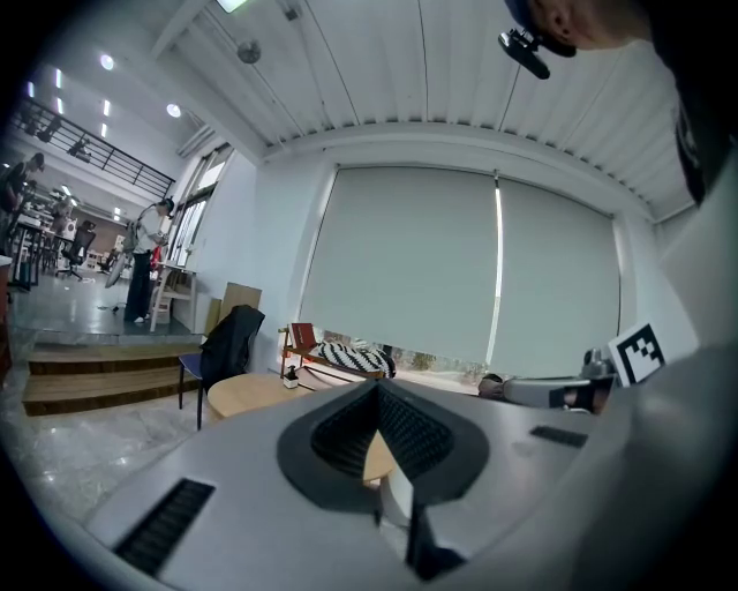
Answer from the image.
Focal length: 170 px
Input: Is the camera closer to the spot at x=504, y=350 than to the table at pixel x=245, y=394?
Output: no
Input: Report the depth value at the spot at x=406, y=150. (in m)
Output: Approximately 1.453 m.
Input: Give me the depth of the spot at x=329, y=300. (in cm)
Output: About 158.9 cm from the camera.
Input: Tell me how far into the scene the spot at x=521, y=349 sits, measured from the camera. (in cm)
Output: It's roughly 114.1 cm from the lens.
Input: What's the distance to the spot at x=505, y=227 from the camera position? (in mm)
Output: The spot at x=505, y=227 sits about 1288 mm away.
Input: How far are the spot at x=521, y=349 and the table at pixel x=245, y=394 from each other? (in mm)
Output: Looks like 1944 mm.
